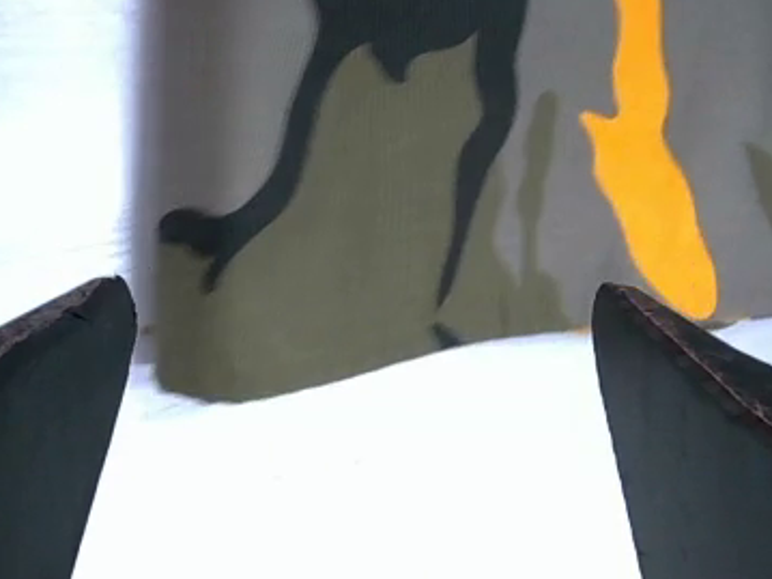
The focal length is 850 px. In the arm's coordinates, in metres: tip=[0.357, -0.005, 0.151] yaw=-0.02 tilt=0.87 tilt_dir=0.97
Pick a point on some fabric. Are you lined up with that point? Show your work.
Fabric: pixel (542, 22)
Where the gripper would land if it went straight down: (139, 190)
Offset right in the picture ≈ 0.144 m
Offset up in the picture ≈ 0.052 m
Picture right, in the arm's axes = (cos(yaw), sin(yaw)) = (cos(-0.02), sin(-0.02)) = (1.000, -0.020)
Picture up, in the arm's axes = (-sin(yaw), cos(yaw)) = (0.020, 1.000)
Move = offset right × picture right + offset up × picture up = 0.144 × (1.000, -0.020) + 0.052 × (0.020, 1.000) = (0.145, 0.049) m
Goal = tip + move = (0.357, -0.005) + (0.145, 0.049) = (0.502, 0.044) m
Length of the move = √(0.145² + 0.049²) = 0.153 m
Lined up (within 0.02 m)? 0.153 ≥ 0.02, so no
